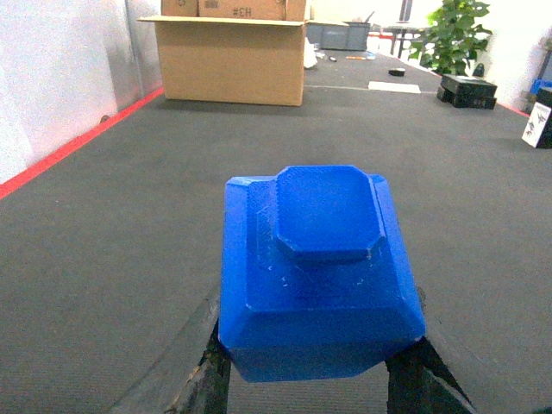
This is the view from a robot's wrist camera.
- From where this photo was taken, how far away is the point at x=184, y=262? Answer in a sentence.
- It's 451 millimeters away.
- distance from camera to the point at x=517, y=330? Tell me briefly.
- Depth: 367 millimeters.
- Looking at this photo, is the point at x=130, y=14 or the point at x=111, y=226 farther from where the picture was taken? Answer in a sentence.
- The point at x=130, y=14 is deeper.
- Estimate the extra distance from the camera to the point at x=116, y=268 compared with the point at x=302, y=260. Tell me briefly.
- Close to 367 millimeters.
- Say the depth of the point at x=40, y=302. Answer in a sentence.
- Its depth is about 384 millimeters.
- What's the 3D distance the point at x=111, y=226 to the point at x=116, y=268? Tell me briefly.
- Just about 105 millimeters.
